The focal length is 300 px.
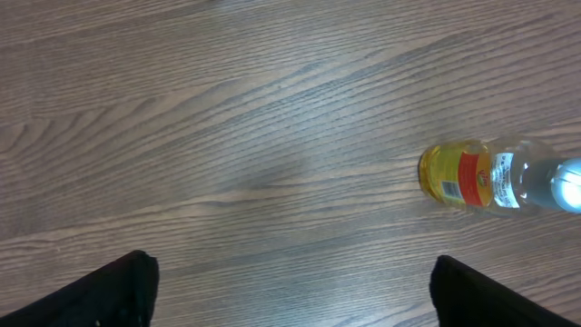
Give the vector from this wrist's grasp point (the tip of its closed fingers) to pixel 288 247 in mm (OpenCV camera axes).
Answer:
(-3, 58, 231)

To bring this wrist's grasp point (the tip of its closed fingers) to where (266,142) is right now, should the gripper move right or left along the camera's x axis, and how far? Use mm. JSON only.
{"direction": "left", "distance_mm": 27}

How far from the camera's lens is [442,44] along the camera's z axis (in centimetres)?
32.2

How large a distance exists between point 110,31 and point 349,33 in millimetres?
266

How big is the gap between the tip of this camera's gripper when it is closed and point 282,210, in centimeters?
23.1

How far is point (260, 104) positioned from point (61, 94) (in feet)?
0.739

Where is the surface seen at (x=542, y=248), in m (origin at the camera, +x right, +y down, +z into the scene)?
(0.277, 0.093, 0.323)

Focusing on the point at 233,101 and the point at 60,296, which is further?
the point at 233,101

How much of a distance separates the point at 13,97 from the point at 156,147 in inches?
6.78

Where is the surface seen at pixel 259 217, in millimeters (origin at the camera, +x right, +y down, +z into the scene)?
(-36, 59, 326)

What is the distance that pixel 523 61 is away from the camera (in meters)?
0.321

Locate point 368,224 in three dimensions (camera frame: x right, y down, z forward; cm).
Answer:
(8.4, 6.7, 32.5)

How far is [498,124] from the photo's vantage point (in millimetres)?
322

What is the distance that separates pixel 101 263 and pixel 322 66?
1.085 ft

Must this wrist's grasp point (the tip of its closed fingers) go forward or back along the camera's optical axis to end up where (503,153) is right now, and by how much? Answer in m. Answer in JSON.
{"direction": "forward", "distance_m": 0.103}

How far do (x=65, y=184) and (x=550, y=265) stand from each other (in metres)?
0.547

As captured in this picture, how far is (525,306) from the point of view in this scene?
0.205 ft

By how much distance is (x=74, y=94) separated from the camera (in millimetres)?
328

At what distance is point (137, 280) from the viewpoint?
8.7cm

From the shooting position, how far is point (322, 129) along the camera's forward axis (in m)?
0.324

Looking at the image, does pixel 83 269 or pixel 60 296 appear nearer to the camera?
pixel 60 296

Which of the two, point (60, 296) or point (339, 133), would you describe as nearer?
point (60, 296)

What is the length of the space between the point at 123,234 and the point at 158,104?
15.1 cm

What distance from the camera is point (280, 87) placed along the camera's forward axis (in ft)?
1.065

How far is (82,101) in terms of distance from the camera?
328 millimetres
